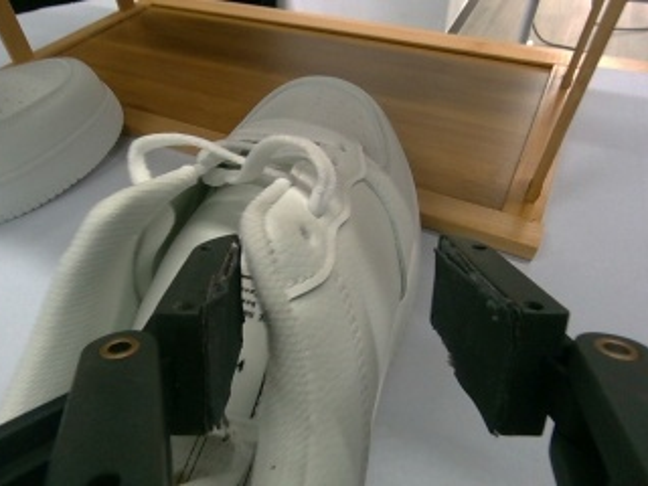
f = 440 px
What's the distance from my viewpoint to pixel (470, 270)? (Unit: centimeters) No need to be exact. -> ~9 centimeters.
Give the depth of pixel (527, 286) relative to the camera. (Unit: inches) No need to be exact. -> ~3 inches.
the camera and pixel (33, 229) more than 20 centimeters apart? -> Yep.
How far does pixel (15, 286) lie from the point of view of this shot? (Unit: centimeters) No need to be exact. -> ~23 centimeters.
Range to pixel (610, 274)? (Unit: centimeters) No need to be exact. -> ~22 centimeters.
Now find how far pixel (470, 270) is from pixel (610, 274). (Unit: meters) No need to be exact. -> ~0.18 meters.
